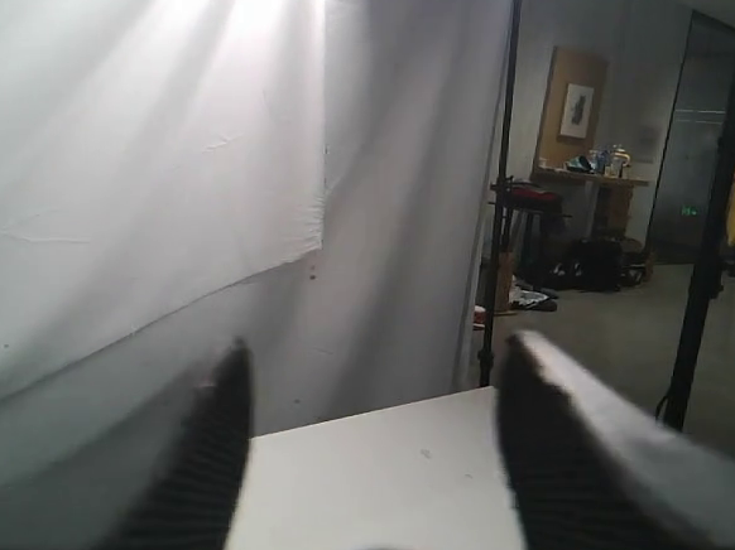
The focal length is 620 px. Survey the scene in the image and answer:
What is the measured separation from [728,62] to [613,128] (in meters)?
1.60

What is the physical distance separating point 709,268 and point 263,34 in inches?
35.67

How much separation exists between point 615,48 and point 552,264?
1.97 m

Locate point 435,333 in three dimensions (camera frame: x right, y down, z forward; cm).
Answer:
(15.2, 13.1, 140.4)

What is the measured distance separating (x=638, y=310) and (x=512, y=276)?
3.498ft

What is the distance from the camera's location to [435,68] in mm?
1215

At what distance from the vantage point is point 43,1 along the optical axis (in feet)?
2.66

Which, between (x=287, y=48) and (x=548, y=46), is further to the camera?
(x=548, y=46)

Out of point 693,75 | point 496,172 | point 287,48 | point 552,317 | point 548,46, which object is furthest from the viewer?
point 693,75

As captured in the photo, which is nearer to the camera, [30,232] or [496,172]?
[30,232]

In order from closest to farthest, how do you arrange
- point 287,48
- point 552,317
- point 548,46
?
point 287,48 → point 552,317 → point 548,46

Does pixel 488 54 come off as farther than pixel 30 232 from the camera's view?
Yes

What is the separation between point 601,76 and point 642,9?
72.4 cm

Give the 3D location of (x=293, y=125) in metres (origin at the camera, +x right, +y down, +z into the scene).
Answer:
(-0.129, -0.260, 1.068)

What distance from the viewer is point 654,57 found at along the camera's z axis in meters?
5.64

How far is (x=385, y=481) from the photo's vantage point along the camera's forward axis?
2.591 ft

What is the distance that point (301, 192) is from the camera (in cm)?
111.2

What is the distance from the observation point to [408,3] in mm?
1144

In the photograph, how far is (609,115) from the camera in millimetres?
5529

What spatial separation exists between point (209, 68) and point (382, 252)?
0.49 meters

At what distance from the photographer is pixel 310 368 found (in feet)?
4.03

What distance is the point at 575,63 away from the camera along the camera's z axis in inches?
204.50

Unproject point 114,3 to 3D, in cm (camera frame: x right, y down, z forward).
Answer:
(-35.4, -38.1, 85.8)
